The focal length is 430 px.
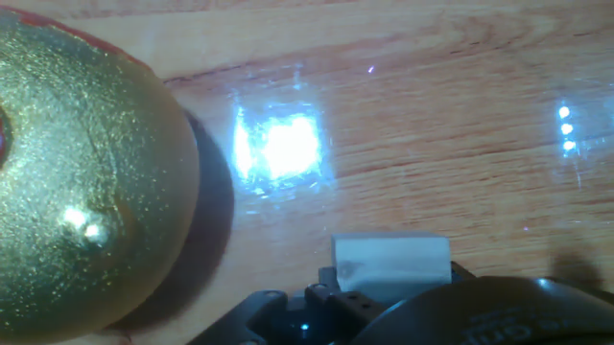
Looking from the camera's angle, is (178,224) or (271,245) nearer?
(178,224)

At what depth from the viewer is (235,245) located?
0.27m

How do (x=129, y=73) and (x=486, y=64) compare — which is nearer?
(x=129, y=73)

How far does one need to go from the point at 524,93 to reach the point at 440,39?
0.06 m

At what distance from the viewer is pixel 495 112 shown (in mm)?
272

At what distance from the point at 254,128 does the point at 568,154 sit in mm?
196

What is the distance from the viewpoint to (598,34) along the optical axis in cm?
27.4

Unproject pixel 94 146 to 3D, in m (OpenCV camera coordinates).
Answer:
(-0.080, -0.010, 0.159)

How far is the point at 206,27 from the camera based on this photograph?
0.28m

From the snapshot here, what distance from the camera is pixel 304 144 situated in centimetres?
27.2

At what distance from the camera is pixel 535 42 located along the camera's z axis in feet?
0.90

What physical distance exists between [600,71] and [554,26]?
0.04m

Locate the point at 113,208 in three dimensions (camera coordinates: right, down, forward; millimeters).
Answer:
(-73, 13, 159)

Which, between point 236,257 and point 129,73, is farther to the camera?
point 236,257

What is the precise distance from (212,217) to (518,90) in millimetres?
207

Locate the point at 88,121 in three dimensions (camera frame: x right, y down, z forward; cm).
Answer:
(-8.2, -1.9, 15.9)

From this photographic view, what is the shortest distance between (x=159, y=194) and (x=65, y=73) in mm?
57

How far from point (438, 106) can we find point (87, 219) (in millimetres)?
206

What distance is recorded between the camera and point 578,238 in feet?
0.88

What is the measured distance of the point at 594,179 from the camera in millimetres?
270

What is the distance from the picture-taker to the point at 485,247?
26.8 cm
